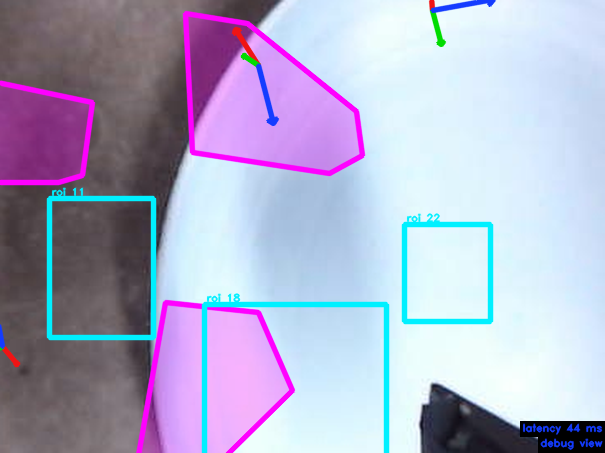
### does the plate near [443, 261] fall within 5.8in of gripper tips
yes

